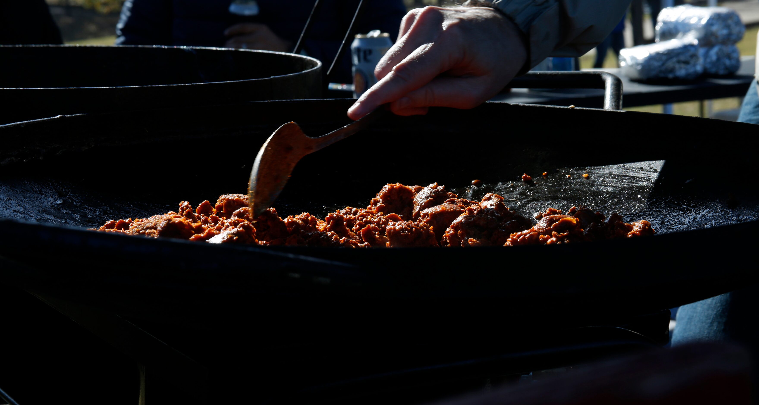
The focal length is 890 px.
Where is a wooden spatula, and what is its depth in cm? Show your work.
Pixel: (290, 156)
Endpoints: (247, 188), (382, 106)
Span in the image = √((382 - 247)² + (188 - 106)²) = 158 px
Actual span ≈ 13.1 cm
Depth = focal length × actual span / span in the image = 890 × 13.1 / 158 = 73.8 cm
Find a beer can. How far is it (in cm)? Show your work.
Pixel: (367, 58)
Endpoints: (355, 97), (376, 29)
Span in the image = √((376 - 355)² + (97 - 29)²) = 71 px
Actual span ≈ 11.4 cm
Depth = focal length × actual span / span in the image = 890 × 11.4 / 71 = 142.9 cm
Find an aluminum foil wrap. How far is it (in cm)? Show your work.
Pixel: (700, 24)
Endpoints: (656, 22), (745, 27)
Span in the image = √((745 - 656)² + (27 - 22)²) = 89 px
Actual span ≈ 17.6 cm
Depth = focal length × actual span / span in the image = 890 × 17.6 / 89 = 176.0 cm
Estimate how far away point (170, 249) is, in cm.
54.8
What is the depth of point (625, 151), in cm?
83.5
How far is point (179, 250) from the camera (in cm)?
54.8
